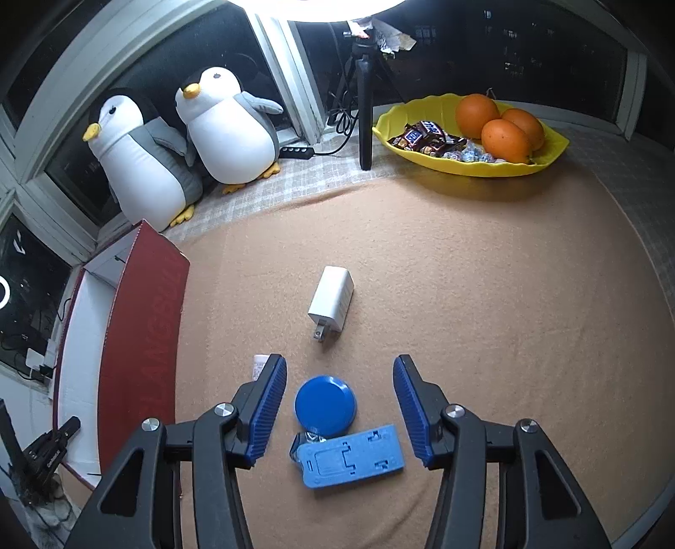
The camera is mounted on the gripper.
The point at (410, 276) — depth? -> 24.6 centimetres
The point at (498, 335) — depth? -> 19.9 centimetres
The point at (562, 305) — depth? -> 19.0 centimetres
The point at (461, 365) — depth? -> 19.6 centimetres
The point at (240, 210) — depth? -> 36.1 centimetres
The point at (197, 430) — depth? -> 6.3 centimetres
